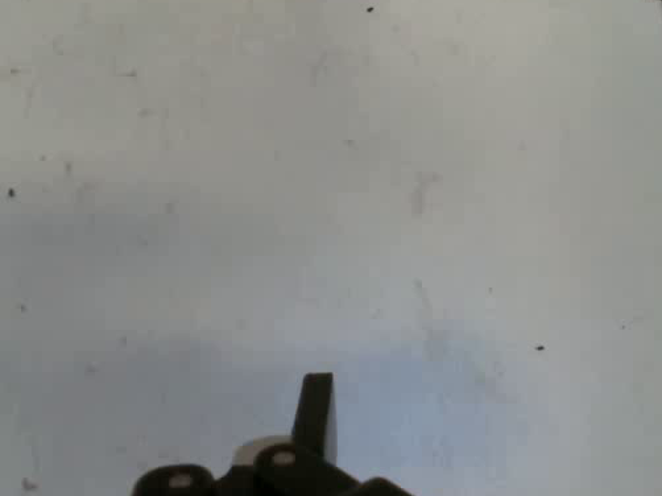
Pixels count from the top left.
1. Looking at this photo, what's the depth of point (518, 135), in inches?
about 12.6 in
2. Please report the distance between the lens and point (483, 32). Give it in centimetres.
about 34.0 cm
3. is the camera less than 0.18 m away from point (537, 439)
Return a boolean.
false
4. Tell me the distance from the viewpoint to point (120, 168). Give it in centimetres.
about 30.6 cm
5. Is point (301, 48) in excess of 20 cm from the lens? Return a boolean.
true
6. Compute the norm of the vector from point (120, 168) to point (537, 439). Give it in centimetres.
about 18.1 cm
